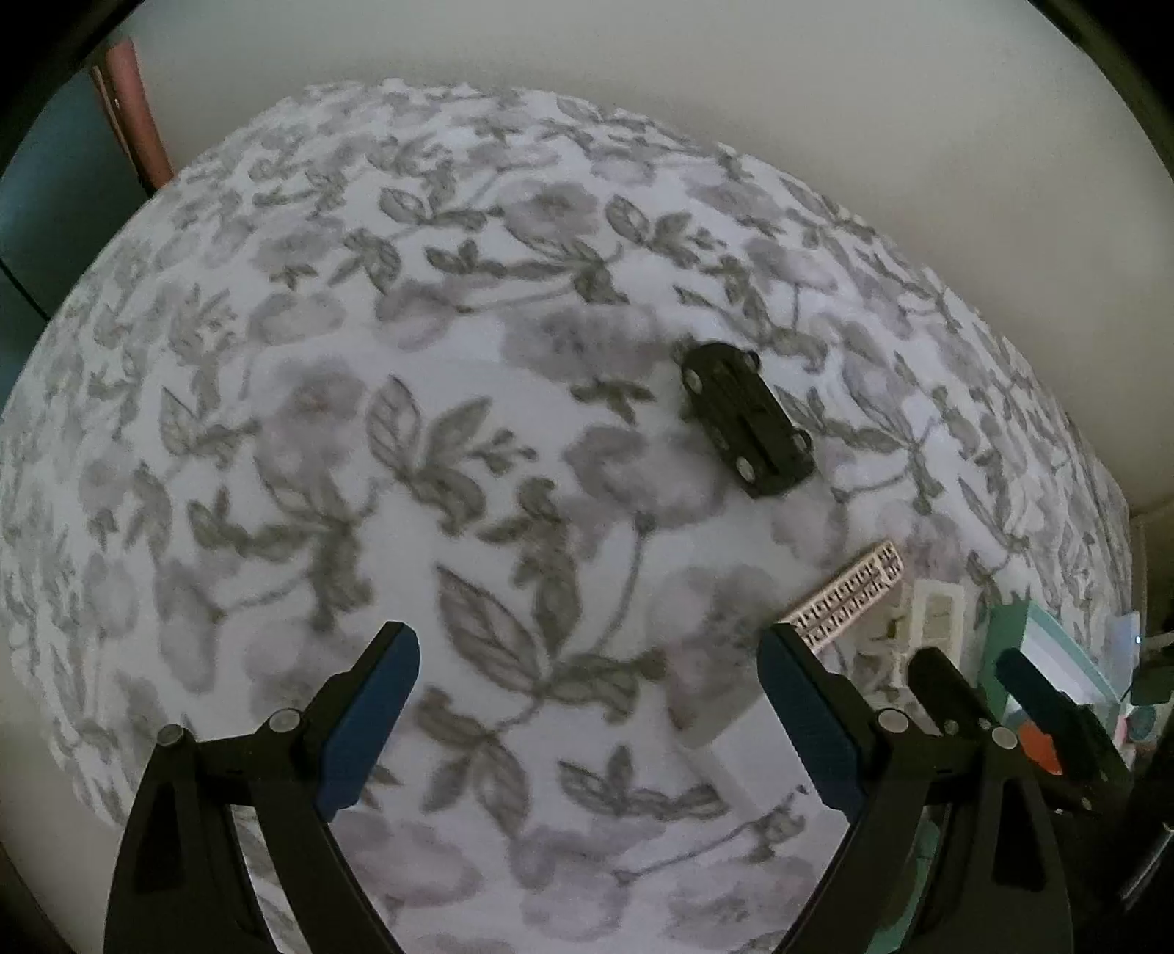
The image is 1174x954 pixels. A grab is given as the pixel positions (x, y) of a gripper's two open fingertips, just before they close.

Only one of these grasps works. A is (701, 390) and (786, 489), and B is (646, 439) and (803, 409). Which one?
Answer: B

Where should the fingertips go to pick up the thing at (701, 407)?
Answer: [[647, 433], [815, 429]]

